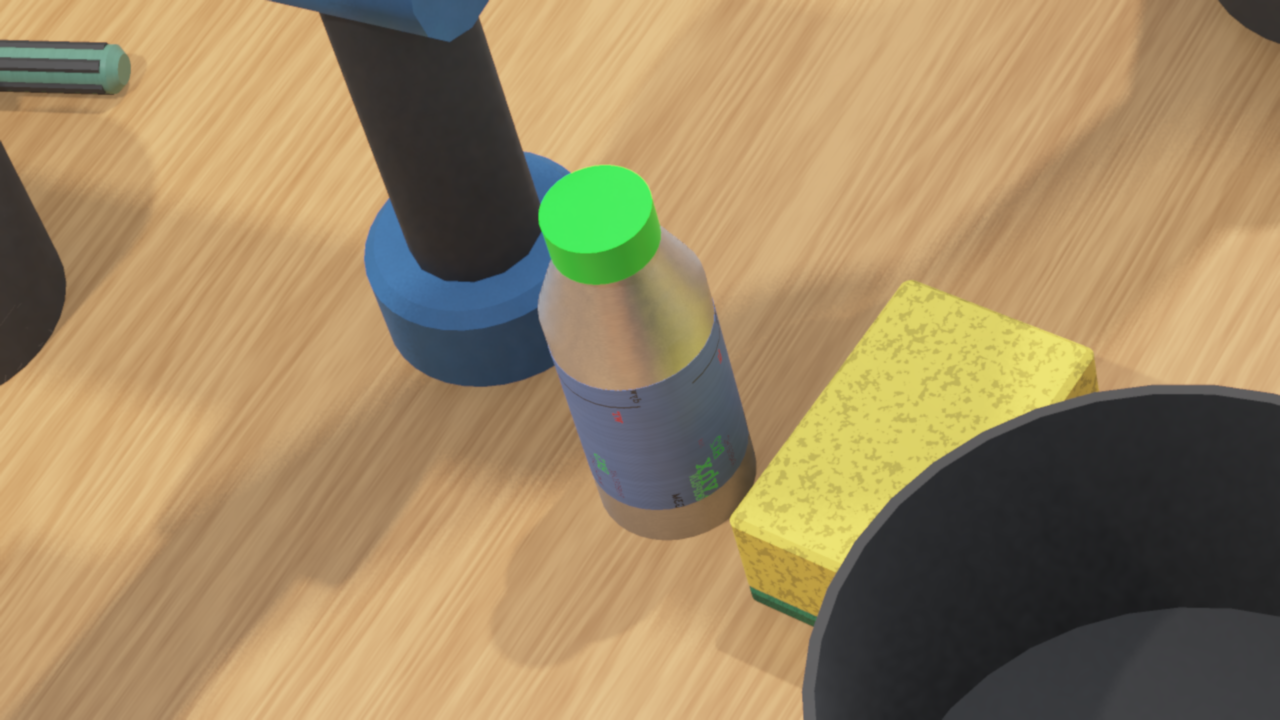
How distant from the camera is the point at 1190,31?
3.366 feet

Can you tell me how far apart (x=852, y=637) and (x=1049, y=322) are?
178 millimetres

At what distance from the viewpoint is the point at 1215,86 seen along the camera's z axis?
101.0 cm

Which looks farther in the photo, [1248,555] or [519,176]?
[519,176]

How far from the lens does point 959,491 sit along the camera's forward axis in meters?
0.83

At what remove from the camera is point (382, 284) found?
0.98m

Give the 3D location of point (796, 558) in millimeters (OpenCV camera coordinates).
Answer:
(42, 53, 890)

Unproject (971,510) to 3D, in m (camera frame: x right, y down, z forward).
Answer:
(0.083, 0.038, 0.841)

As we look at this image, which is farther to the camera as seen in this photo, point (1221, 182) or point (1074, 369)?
point (1221, 182)

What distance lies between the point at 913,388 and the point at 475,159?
13.9 centimetres

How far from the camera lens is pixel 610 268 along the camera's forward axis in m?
0.86

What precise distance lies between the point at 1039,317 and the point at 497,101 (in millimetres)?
170

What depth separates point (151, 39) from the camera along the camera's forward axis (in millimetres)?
1113

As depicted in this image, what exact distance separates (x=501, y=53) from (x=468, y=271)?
0.13m

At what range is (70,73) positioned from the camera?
1090 mm

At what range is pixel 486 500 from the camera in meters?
0.97
